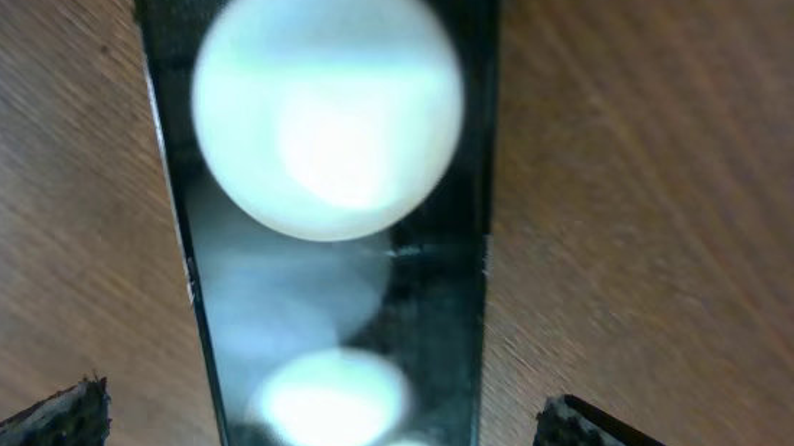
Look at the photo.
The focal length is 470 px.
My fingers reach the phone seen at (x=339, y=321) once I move 0.1 inches to the right, 0.2 inches up and 1.0 inches forward.
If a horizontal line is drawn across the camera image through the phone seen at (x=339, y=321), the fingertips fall below it.
